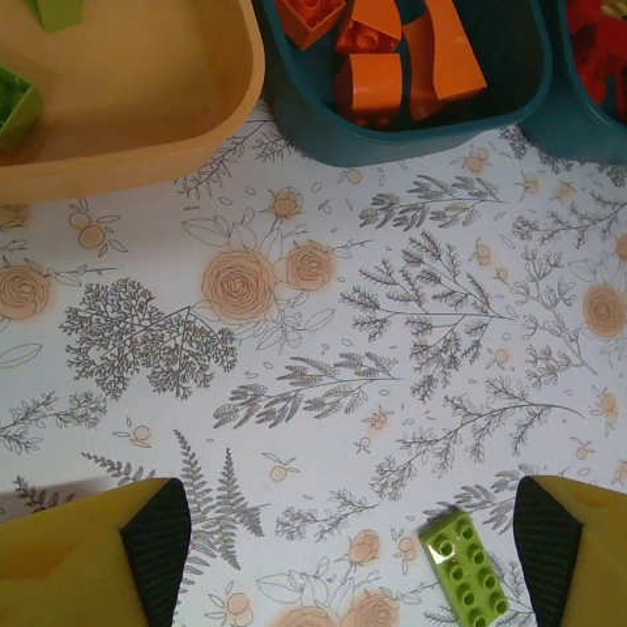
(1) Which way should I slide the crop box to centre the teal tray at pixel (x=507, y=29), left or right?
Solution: Right
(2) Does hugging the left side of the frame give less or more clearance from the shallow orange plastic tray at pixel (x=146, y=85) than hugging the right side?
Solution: Less
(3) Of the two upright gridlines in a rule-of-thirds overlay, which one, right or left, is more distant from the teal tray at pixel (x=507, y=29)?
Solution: Left
